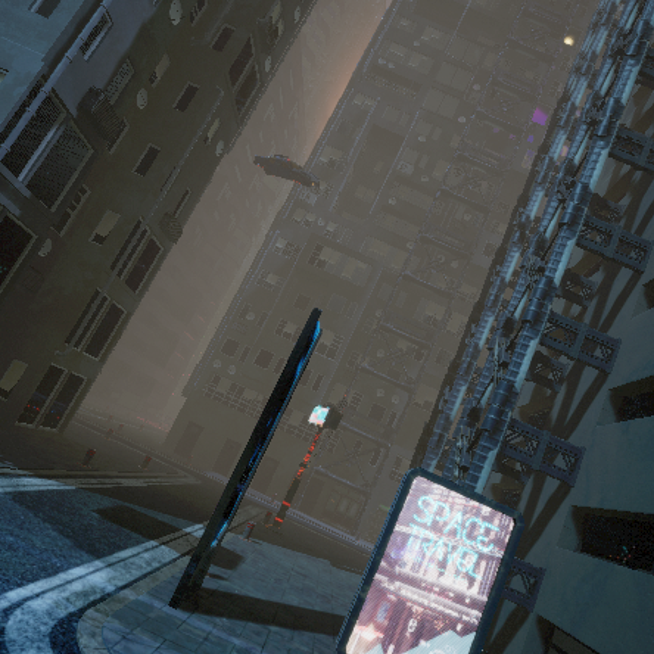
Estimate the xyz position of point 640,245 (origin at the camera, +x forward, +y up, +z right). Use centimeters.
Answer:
(1249, 213, 842)

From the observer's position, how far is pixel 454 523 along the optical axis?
10074 mm

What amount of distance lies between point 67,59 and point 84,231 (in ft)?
21.0

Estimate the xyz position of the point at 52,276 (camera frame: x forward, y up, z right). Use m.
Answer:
(17.01, 1.59, -9.29)

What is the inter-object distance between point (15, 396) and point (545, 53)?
4712 centimetres

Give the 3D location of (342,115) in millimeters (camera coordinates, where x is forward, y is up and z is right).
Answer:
(42181, 17457, 1499)

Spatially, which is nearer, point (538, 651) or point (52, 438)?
point (538, 651)

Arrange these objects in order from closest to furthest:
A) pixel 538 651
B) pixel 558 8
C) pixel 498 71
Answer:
pixel 538 651 < pixel 498 71 < pixel 558 8

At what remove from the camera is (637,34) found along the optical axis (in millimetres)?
14482

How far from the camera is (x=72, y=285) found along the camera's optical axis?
16917mm

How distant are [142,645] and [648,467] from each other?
347 inches

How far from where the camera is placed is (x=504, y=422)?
10851 mm

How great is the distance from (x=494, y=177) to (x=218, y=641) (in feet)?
135

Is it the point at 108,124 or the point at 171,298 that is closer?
the point at 108,124

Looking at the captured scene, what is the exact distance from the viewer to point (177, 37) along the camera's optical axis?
18.9 meters

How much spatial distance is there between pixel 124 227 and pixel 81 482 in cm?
896

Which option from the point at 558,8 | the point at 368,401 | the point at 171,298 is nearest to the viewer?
the point at 368,401

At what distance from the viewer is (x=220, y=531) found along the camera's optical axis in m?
8.28

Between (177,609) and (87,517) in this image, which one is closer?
(177,609)

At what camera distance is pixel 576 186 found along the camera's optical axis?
1288 cm

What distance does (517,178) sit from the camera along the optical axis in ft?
130

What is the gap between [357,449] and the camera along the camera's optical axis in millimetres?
32127

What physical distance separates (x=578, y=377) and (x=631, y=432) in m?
3.91
